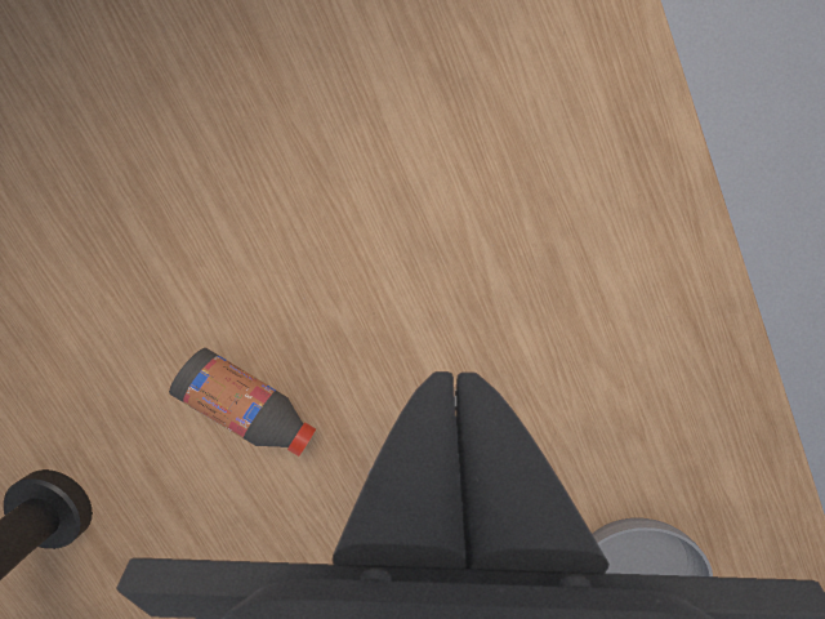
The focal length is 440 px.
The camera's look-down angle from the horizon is 75°.
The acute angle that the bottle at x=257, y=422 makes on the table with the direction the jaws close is 31°.
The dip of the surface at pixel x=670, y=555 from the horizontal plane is 0°.
